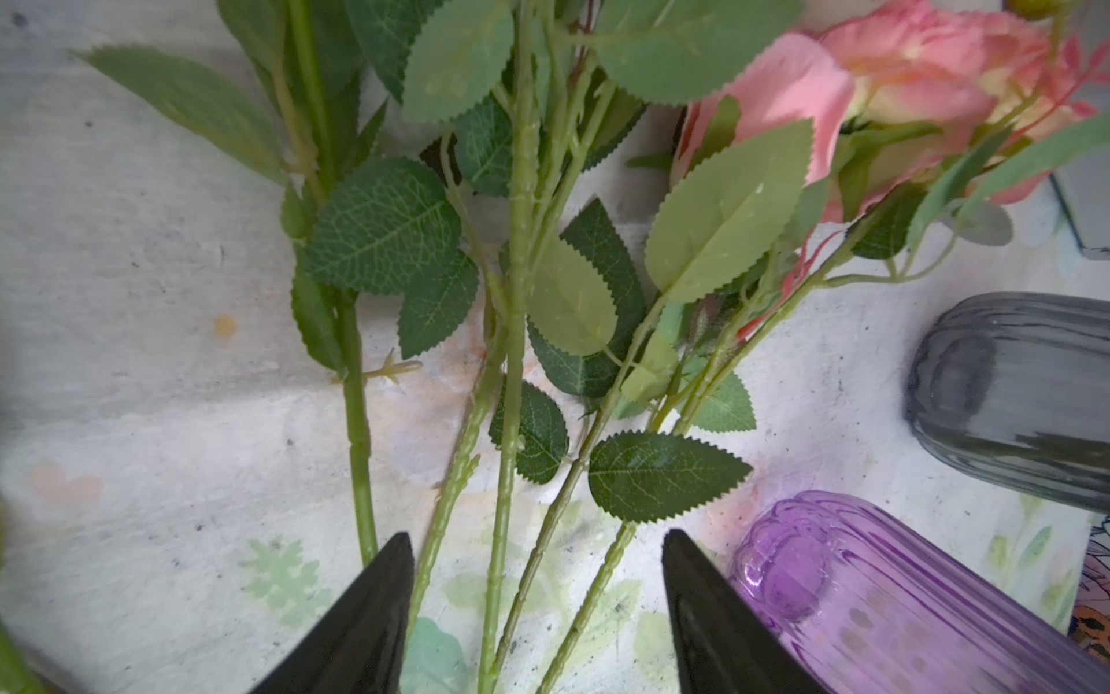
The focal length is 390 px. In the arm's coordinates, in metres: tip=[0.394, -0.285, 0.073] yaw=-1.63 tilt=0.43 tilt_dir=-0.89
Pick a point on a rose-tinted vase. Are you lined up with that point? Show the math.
Rose-tinted vase: pixel (888, 620)
Where the gripper would land: (511, 485)
Error right in the picture ~ 0.141 m
Error up in the picture ~ -0.063 m
Picture right, in the arm's axes = (cos(yaw), sin(yaw)) = (cos(-1.63), sin(-1.63)) = (-0.059, -0.998)
Picture up, in the arm's axes = (-sin(yaw), cos(yaw)) = (0.998, -0.059)
Move = error right * picture right + error up * picture up = 0.141 * (-0.059, -0.998) + (-0.063) * (0.998, -0.059) = (-0.071, -0.137) m
New position = tip + move = (0.394, -0.285) + (-0.071, -0.137) = (0.323, -0.422) m
Distance to move = sqrt((-0.071)**2 + (-0.137)**2) = 0.154 m
Lined up (within 0.02 m)? 0.154 >= 0.02, so no
